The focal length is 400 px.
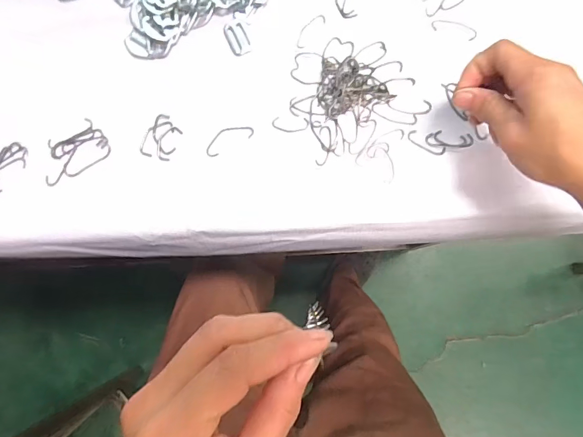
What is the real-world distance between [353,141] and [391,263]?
2.575ft

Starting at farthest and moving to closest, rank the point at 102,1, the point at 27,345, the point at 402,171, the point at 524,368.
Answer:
1. the point at 27,345
2. the point at 524,368
3. the point at 102,1
4. the point at 402,171

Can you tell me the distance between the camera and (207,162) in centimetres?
35.1

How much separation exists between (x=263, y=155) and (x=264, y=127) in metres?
0.03

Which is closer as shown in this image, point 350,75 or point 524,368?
point 350,75

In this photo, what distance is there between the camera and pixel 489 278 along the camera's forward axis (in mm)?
1049

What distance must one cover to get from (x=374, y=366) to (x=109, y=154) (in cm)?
45.2

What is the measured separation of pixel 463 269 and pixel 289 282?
455 millimetres

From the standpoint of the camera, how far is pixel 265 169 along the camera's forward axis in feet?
1.14

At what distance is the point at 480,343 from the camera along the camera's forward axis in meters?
1.04

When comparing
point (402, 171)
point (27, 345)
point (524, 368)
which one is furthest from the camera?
point (27, 345)

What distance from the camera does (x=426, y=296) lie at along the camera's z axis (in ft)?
3.50

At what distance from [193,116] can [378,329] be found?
1.872 feet

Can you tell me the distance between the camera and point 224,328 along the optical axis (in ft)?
0.58

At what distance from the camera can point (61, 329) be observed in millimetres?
1198

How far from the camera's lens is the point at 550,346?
107.3 centimetres

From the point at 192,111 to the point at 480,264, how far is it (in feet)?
3.02

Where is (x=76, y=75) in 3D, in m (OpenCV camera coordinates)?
(-0.196, -0.131, 0.367)

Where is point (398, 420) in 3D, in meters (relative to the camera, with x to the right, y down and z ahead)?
(0.131, 0.248, 0.494)

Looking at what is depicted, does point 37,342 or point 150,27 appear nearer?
point 150,27

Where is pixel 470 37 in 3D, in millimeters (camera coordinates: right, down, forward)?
(158, -160, 356)

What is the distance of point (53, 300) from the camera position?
1191 mm

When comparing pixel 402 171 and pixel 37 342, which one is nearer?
pixel 402 171
